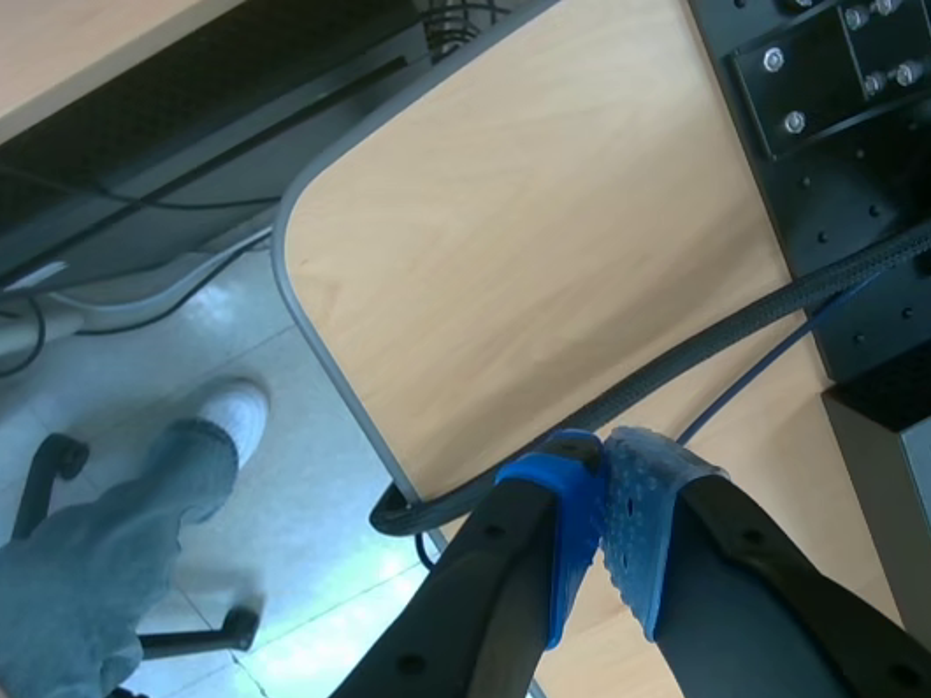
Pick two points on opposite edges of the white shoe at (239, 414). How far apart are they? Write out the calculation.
Actual span ≈ 10.1 cm
Edge pixels: (216, 386), (259, 438)
Span in pixels = √((259 - 216)² + (438 - 386)²) = 67 px
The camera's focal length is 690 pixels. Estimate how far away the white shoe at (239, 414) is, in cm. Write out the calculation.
Distance = focal length · actual span / span in pixels = 690 · 10.1 / 67 = 104.0 cm
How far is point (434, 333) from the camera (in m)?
0.362
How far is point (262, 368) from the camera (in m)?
1.064
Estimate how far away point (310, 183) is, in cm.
33.4
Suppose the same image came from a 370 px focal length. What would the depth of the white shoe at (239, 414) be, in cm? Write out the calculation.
Distance = focal length · actual span / span in pixels = 370 · 10.1 / 67 = 55.8 cm
